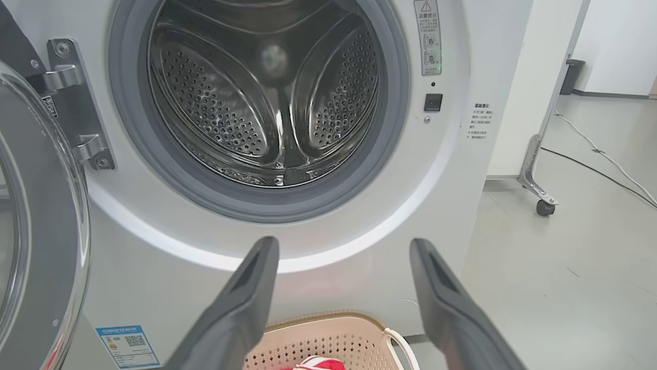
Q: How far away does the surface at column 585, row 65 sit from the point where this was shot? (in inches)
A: about 109.7 inches
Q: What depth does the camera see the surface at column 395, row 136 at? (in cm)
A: about 42.2 centimeters
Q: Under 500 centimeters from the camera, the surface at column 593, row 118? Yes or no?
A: yes
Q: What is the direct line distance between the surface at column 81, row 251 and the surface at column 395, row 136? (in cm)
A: about 33.9 centimeters
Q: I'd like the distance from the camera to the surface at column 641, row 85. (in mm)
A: about 2887 millimeters
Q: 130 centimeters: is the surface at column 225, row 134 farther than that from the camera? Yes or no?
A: no
